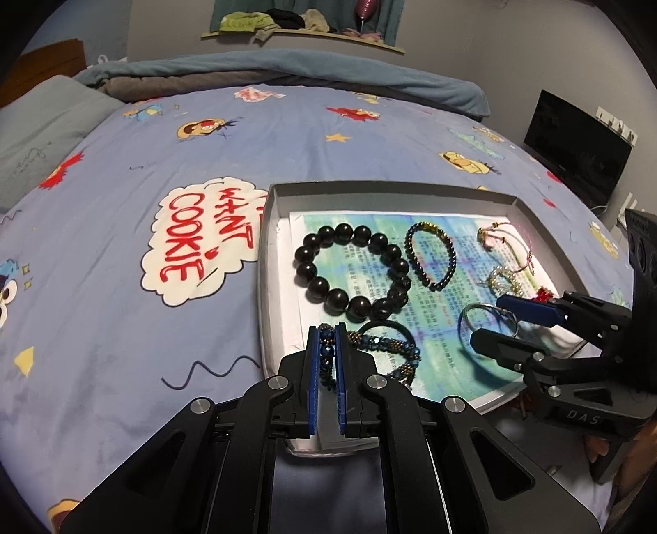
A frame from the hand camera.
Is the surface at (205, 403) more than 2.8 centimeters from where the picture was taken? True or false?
true

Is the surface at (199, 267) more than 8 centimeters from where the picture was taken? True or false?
true

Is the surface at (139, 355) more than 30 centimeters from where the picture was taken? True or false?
false

